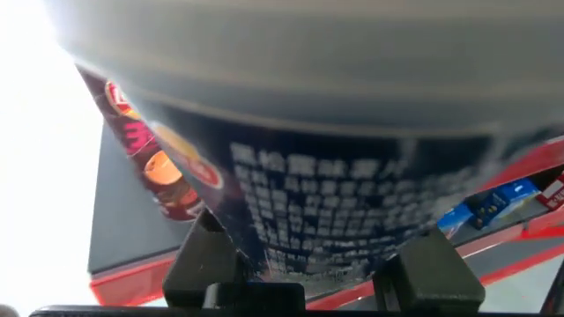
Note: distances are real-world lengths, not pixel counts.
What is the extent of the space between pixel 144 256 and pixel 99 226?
63 millimetres

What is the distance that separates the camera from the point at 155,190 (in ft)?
0.820

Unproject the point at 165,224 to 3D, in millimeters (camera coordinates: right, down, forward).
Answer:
(-118, 64, 288)

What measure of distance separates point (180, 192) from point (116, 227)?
85 millimetres

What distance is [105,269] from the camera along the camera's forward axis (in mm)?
258

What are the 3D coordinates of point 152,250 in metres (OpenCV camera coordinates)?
(-0.122, 0.084, 0.269)

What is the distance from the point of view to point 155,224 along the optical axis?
28.7 cm

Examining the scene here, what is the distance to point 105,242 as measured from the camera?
27.3 cm

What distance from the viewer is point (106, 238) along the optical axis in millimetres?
276

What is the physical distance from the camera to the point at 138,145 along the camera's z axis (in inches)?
8.43

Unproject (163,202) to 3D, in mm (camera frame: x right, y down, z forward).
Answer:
(-111, 39, 266)

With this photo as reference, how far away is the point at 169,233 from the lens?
0.281m

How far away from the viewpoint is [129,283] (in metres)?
0.263

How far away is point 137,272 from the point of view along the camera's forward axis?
262mm

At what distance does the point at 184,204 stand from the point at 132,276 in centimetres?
8.0
